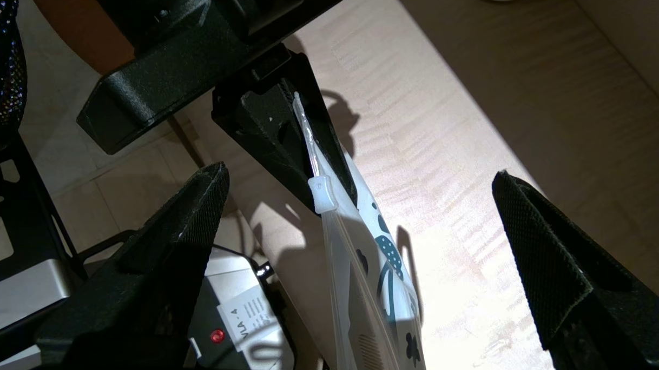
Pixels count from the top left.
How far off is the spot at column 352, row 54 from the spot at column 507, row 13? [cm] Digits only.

15.0

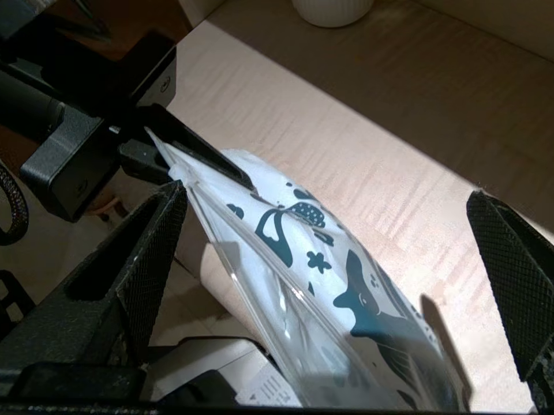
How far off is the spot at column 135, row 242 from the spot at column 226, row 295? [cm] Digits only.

23.8

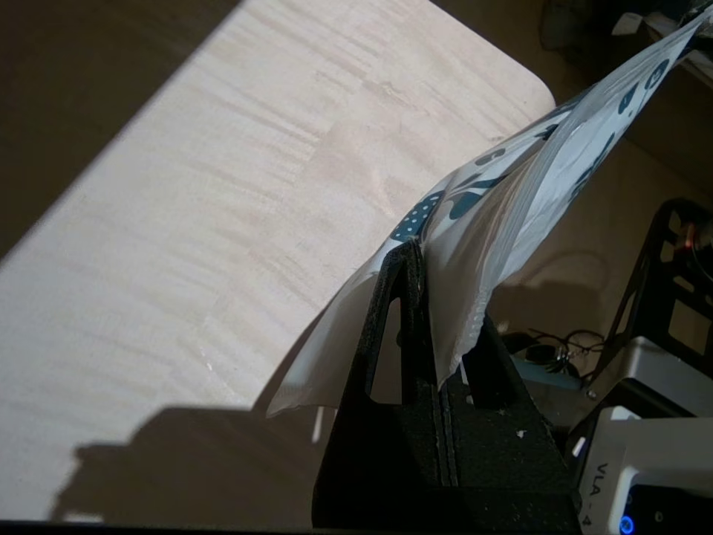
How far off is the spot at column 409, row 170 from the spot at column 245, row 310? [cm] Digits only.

12.2

